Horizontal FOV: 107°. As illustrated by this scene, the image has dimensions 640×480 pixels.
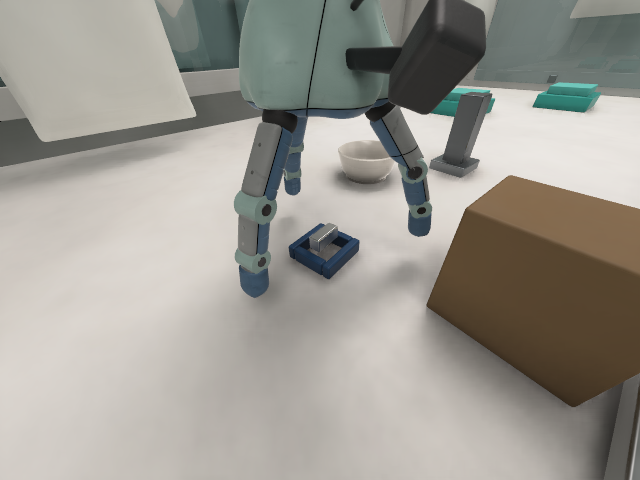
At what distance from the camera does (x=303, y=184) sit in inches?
14.21

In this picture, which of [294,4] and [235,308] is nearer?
[294,4]

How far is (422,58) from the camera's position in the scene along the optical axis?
0.222ft

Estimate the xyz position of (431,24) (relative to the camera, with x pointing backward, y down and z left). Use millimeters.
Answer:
(-63, -57, -29)

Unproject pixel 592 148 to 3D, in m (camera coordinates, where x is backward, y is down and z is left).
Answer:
(-0.437, -0.168, -0.501)

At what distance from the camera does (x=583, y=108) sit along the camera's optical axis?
640 millimetres

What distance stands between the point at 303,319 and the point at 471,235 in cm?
12.6

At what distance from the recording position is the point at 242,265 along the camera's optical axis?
0.149 meters

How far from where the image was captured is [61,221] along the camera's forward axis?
0.990ft

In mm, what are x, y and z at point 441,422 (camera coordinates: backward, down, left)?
(-129, 99, -66)

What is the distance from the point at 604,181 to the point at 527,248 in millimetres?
384

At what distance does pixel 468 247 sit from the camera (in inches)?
5.43

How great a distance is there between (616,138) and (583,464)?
66.5cm

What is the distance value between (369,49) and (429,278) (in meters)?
0.176

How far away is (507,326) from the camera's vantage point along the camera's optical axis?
5.51 inches

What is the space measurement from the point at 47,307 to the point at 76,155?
48.4cm

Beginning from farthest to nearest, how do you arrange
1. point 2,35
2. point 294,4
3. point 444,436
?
point 2,35
point 444,436
point 294,4

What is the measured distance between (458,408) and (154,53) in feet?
1.958

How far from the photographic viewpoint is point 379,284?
205 millimetres

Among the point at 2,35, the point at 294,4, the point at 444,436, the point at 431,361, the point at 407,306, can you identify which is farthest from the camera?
the point at 2,35

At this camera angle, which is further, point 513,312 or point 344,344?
point 344,344

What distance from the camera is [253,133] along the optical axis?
0.593 metres

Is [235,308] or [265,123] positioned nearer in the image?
[265,123]
